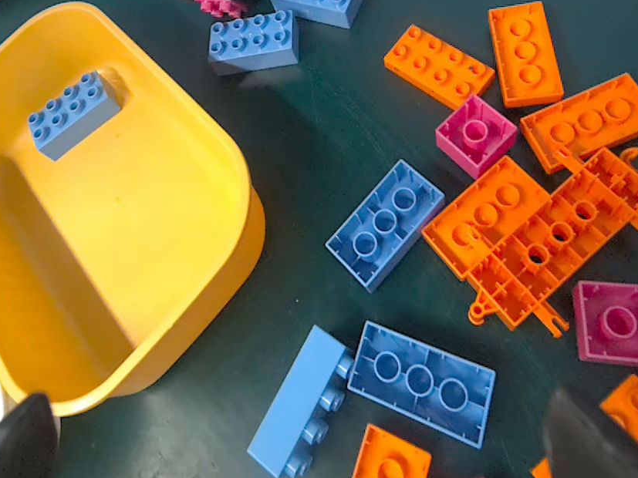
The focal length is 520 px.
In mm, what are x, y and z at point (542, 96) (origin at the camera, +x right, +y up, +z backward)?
(130, 79, -301)

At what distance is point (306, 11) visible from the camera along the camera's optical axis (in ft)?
1.17

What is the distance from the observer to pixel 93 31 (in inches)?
13.98

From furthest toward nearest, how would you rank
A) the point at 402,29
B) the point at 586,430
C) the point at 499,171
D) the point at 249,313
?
the point at 402,29 > the point at 249,313 > the point at 499,171 > the point at 586,430

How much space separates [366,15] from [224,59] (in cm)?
10.7

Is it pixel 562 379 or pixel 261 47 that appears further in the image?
pixel 261 47

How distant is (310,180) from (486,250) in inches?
4.47

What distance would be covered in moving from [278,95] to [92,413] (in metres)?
0.22

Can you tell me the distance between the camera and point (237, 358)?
317mm

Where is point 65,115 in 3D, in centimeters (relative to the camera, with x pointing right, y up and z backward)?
(-18.9, 8.7, -36.8)

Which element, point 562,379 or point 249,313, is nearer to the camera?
point 562,379

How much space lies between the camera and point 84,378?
12.44 inches

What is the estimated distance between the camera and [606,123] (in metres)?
0.29

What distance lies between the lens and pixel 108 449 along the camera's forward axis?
1.052 feet

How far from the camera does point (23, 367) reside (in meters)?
0.28

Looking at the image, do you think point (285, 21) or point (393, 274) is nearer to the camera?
point (393, 274)

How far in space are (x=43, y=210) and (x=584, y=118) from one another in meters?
0.36

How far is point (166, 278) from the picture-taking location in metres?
0.34

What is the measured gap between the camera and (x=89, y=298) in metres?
0.35

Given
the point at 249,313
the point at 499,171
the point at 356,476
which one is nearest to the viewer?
the point at 356,476

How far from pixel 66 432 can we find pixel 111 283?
0.268 ft

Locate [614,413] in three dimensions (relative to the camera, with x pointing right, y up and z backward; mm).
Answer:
(132, -69, -263)

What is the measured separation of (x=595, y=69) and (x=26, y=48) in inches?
15.19
